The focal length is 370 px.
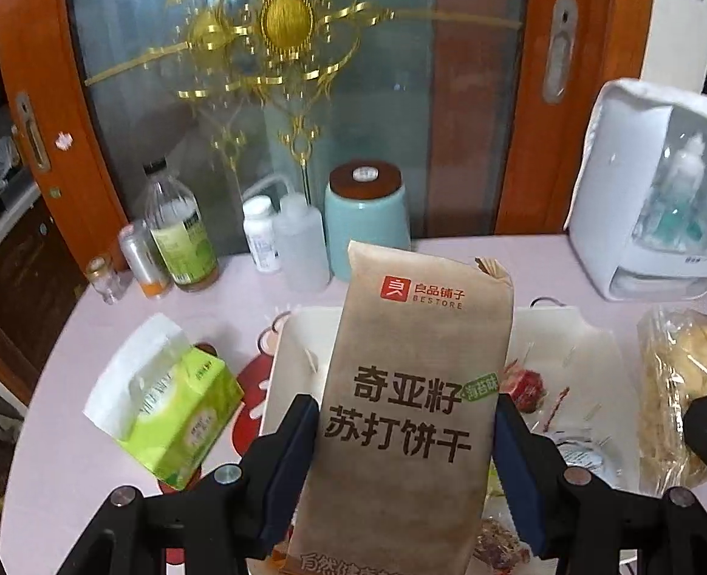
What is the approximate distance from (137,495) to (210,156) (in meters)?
0.524

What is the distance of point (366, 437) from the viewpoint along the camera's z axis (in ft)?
0.356

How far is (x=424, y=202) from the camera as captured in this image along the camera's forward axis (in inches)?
22.61

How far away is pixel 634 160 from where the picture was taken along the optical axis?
0.314 m

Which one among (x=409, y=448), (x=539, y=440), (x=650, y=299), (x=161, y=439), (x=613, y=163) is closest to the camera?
(x=539, y=440)

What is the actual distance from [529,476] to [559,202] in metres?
0.574

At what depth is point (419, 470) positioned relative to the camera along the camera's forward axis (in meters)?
0.102

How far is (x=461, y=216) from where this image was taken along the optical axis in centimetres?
58.8

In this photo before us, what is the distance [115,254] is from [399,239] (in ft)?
1.575

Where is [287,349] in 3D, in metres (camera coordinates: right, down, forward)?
(-0.061, 0.056, 0.338)

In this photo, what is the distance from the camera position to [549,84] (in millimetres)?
405

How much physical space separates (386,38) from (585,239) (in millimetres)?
385

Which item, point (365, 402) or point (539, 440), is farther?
point (365, 402)

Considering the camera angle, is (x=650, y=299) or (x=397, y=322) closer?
(x=397, y=322)

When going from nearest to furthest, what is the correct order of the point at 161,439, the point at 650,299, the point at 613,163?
1. the point at 161,439
2. the point at 613,163
3. the point at 650,299

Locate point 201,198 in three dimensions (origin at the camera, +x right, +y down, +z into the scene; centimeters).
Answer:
(-23.9, -14.0, 54.2)

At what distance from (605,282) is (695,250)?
0.477 ft

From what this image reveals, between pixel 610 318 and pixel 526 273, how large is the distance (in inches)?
5.42

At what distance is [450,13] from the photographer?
36.7 cm

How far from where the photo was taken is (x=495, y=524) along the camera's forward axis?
240 mm

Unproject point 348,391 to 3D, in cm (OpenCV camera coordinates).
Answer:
(-0.2, 3.3, 11.4)

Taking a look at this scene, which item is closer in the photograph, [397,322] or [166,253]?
[397,322]

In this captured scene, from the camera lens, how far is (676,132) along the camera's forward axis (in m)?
0.285
